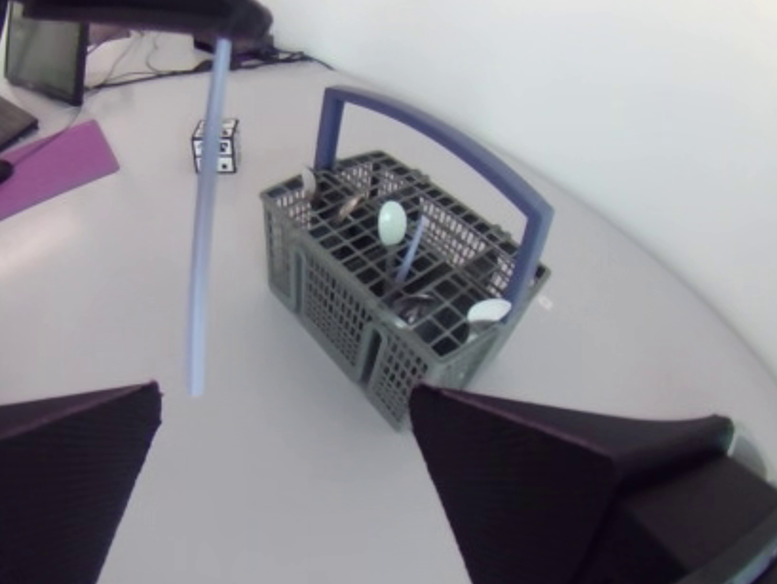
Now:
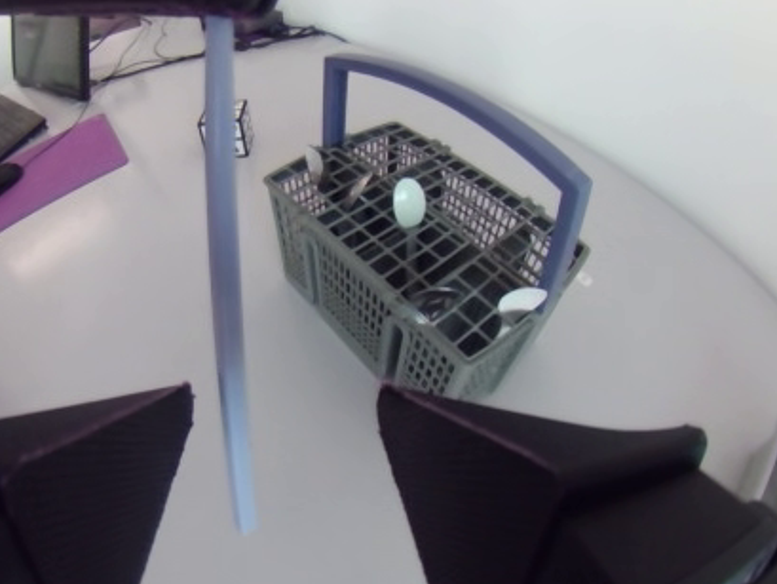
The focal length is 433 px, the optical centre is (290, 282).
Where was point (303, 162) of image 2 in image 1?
[297, 181]
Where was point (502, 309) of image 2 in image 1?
[471, 318]
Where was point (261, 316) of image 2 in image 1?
[245, 321]
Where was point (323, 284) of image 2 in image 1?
[307, 293]
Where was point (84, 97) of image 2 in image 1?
[76, 102]
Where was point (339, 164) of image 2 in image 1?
[328, 185]
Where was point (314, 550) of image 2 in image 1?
[294, 537]
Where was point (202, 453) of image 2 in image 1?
[188, 445]
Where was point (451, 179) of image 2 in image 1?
[428, 205]
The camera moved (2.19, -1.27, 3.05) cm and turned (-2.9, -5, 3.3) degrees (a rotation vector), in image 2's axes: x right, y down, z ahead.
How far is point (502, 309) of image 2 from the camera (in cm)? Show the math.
Same point in image 1: (471, 318)
Lens distortion: too large to triangulate
Depth by eye ≈ 22.9 cm
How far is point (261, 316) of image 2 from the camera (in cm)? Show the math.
Same point in image 1: (245, 321)
Lens distortion: small
Without the rotation = (245, 321) rotated by (2.9, 5, -3.3) degrees = (285, 300)
Parallax in x = 285 - 261 = 24 px
Pixels from centre = 285 - 290 = -5 px
Depth = (focal length · move right - pixels from centre · move ahead) / parallax = (433 · 2.19 - (-5) · 3.05) / 24 = (948.27 - (-15.25)) / 24 = 963.52 / 24 = 40.1 cm
